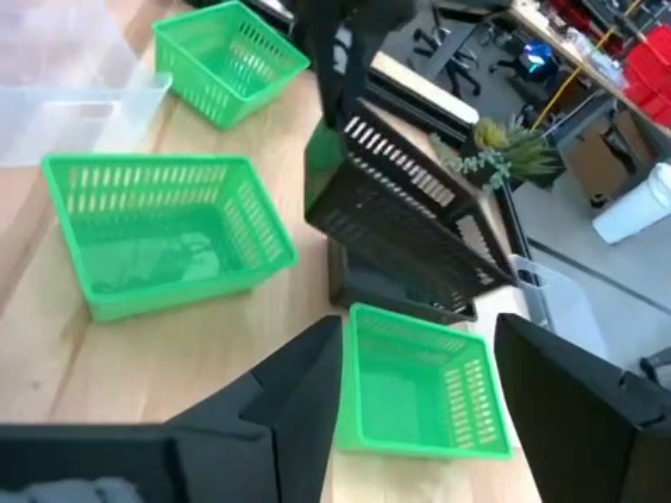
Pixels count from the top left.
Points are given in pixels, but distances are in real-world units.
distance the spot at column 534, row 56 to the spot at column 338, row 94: 4.034 m
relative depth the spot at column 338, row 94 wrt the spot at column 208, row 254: -0.121 m
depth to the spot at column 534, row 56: 3.620 m
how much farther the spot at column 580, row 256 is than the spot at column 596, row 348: 2.223 m
